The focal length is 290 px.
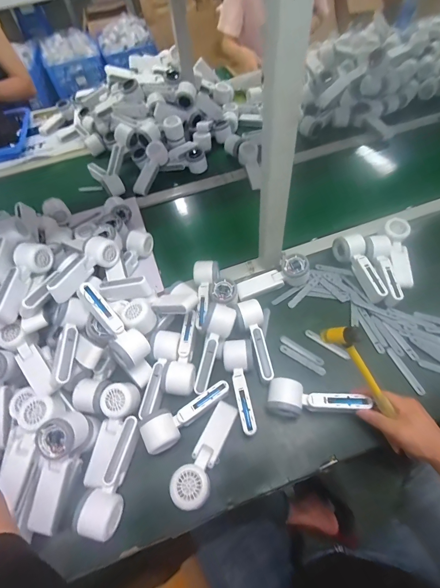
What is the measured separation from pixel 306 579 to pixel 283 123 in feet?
2.478

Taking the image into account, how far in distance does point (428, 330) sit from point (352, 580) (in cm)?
47.0

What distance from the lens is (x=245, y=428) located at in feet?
1.598

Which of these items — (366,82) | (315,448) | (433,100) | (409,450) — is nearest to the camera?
(409,450)

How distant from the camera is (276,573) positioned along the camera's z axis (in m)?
0.524

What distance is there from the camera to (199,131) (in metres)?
0.944

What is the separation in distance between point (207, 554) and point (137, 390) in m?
0.366

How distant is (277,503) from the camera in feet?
2.807

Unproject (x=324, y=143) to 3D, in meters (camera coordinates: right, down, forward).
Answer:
(0.379, -0.543, 1.062)

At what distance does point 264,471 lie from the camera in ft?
1.587

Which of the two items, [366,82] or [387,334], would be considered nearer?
[387,334]

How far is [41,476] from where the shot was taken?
448mm

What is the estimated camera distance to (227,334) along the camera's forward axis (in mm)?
561

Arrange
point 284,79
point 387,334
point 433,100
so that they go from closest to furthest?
point 284,79 → point 387,334 → point 433,100

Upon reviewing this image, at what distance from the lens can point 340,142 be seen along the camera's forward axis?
3.403ft

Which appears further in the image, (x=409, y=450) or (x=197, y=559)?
(x=197, y=559)

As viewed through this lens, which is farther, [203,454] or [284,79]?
[203,454]

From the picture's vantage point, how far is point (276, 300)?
0.648m

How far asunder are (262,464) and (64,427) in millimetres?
321

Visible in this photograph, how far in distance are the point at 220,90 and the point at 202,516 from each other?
46.81 inches

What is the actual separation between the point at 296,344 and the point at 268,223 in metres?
0.251

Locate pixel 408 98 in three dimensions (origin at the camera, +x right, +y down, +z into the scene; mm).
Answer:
(669, -691, 1040)

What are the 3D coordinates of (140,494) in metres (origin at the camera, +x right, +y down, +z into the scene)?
(-0.129, 0.325, 0.478)
